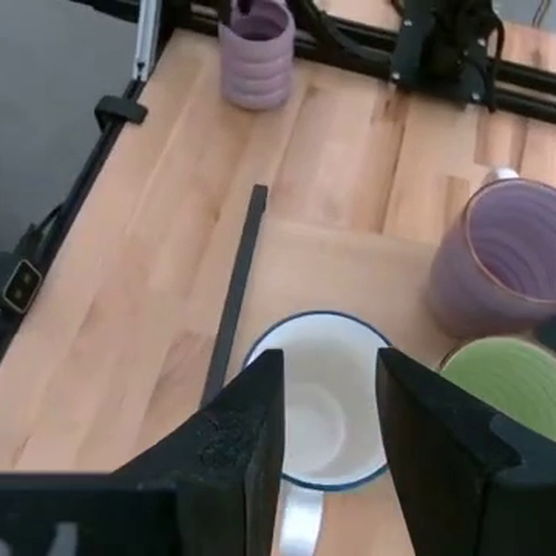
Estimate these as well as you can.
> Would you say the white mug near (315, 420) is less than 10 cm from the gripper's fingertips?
no
